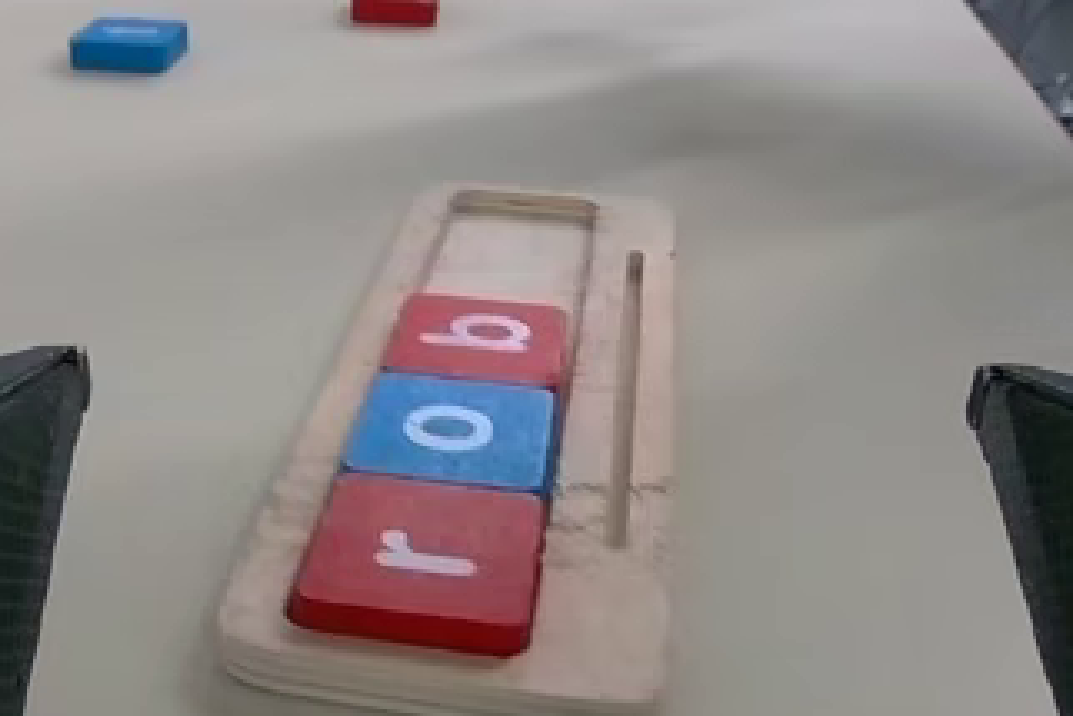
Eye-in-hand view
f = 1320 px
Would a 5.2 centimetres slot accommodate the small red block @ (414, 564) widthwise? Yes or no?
yes
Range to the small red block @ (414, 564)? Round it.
Around 17 centimetres.
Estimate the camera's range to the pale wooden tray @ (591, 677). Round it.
Depth: 16 centimetres.
